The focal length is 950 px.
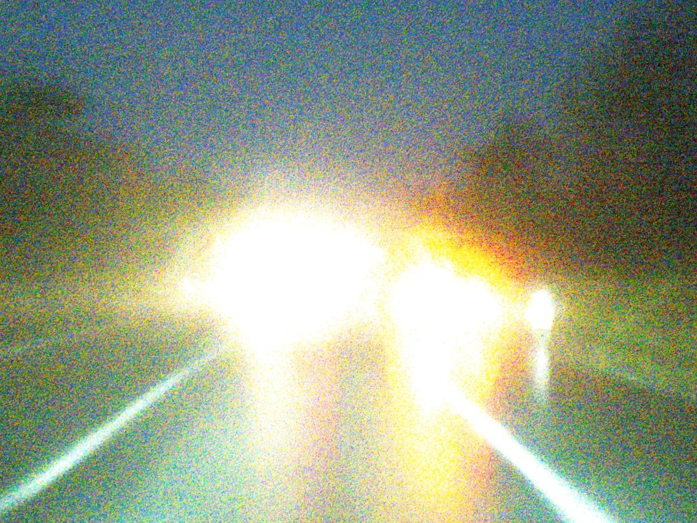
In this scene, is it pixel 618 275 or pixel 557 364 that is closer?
pixel 557 364

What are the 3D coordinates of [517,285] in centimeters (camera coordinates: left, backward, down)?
(-486, -2706, 66)

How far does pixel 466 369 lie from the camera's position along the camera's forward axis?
24785mm

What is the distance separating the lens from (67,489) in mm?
6833

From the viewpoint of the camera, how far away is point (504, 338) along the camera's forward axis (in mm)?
27014

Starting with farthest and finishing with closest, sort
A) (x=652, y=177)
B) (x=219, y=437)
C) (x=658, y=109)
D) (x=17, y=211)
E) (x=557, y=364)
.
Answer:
1. (x=17, y=211)
2. (x=652, y=177)
3. (x=658, y=109)
4. (x=557, y=364)
5. (x=219, y=437)

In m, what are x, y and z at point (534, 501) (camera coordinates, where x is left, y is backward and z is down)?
(-1.34, -6.80, 1.65)

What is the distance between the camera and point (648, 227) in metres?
33.0

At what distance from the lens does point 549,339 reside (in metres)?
26.8

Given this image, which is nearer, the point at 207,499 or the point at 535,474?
the point at 207,499

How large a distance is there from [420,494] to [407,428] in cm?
284

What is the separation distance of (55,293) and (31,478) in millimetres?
40579

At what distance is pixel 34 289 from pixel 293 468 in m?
40.0

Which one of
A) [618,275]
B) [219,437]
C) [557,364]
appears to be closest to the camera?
[219,437]

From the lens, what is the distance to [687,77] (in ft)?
92.3

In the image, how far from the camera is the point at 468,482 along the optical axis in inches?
276

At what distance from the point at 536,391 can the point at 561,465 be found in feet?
65.0

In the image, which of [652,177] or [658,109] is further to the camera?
[652,177]

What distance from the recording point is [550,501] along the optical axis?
22.2 feet

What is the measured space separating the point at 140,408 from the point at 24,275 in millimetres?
37180

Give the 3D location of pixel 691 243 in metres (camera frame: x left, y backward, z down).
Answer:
(-10.63, -29.20, -0.53)

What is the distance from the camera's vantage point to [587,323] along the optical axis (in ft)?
97.5

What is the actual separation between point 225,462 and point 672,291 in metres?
24.6
